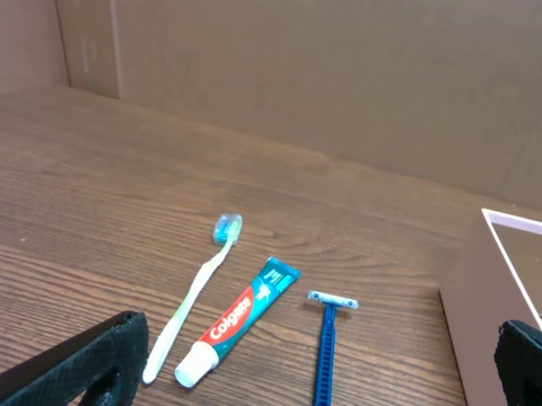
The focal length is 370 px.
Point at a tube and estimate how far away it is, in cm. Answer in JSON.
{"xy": [278, 275], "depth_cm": 33.7}
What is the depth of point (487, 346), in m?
0.25
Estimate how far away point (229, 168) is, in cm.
51.2
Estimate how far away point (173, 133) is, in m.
0.57
